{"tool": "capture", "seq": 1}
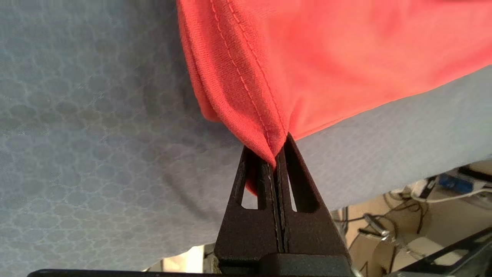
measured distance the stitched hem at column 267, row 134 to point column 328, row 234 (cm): 4.5
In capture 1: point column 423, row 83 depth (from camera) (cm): 16.6
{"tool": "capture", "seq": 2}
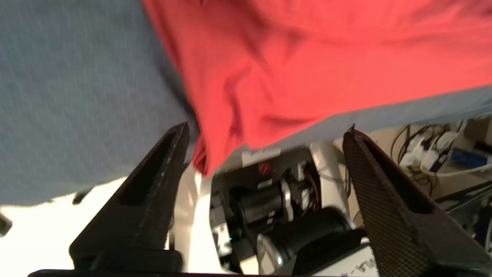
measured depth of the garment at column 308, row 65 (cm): 19.3
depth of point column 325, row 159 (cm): 68.5
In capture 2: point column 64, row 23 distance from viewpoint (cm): 13.2
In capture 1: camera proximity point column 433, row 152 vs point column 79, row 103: point column 79, row 103
